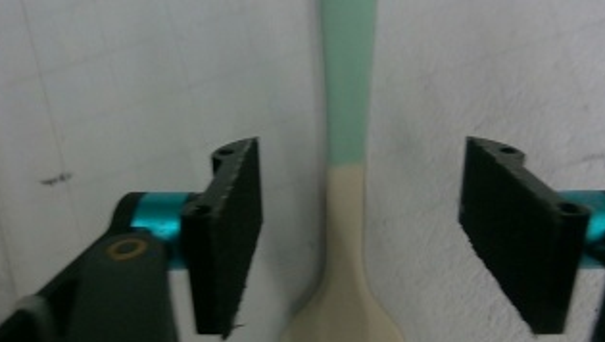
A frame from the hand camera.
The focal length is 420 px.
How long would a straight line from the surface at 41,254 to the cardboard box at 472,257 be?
This photo doesn't show any cardboard box.
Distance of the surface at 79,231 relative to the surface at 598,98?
approx 17cm
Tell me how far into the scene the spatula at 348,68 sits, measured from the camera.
13cm, roughly.
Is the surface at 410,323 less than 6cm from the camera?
no
